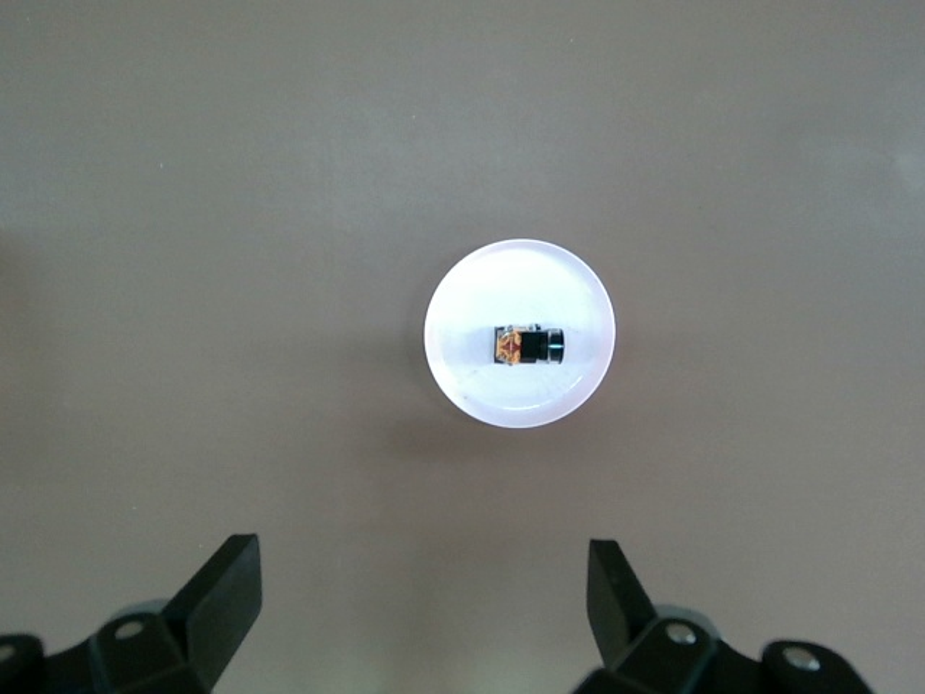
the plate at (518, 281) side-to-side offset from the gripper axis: right: 0.066 m
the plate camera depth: 0.548 m
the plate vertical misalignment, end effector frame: up: 0.081 m
